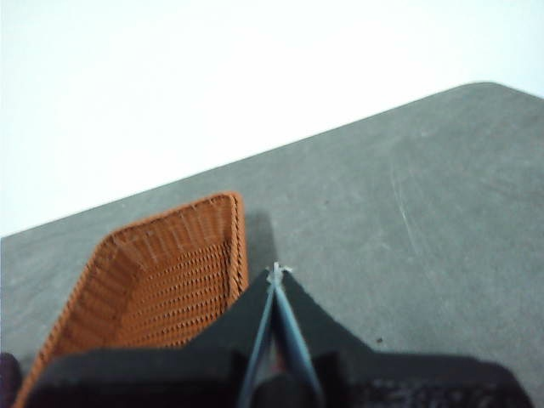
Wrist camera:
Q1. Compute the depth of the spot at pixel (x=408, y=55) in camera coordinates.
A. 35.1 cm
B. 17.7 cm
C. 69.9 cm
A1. C.

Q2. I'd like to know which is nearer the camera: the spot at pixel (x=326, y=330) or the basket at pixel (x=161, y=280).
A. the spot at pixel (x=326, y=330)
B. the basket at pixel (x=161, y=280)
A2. A.

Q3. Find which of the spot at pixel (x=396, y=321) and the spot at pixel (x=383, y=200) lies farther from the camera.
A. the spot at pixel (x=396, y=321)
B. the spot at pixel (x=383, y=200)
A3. B.

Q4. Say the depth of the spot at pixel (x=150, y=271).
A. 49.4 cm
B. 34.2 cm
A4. A.

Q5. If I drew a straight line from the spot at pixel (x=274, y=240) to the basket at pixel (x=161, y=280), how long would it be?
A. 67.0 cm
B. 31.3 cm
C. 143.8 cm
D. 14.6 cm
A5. D.

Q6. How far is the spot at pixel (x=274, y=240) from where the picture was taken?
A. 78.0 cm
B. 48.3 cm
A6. B.

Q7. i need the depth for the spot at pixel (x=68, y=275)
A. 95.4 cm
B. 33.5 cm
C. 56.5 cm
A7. C.

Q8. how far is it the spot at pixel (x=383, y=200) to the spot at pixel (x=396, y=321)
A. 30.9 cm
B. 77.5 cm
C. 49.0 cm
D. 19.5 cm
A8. D.

